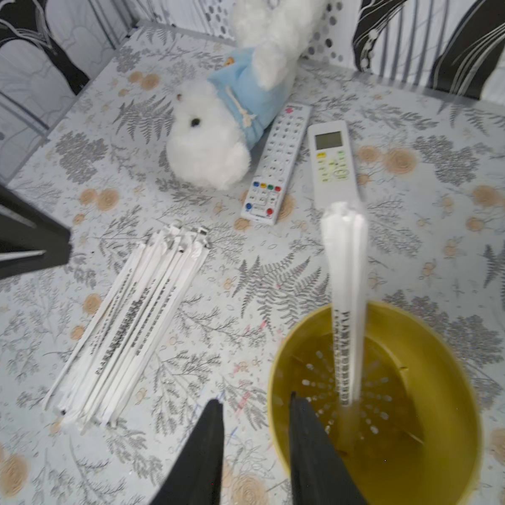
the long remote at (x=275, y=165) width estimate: 4.8cm
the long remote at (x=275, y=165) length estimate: 17.8cm
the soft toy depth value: 34.8cm
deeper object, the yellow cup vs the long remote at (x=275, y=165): The long remote
